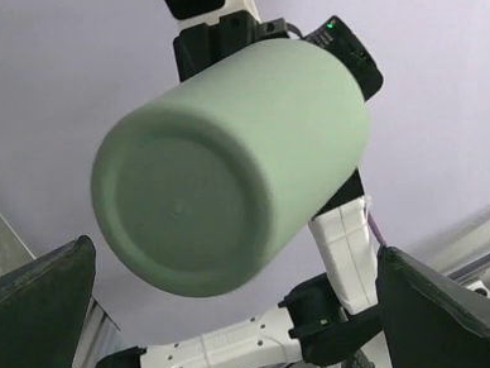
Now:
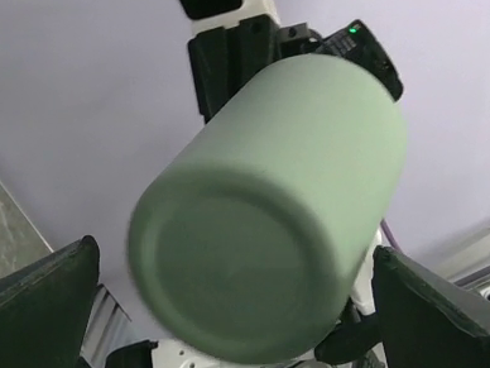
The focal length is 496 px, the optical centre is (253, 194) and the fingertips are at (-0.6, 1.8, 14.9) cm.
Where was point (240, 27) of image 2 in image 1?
[221, 23]
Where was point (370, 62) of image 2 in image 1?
[347, 54]
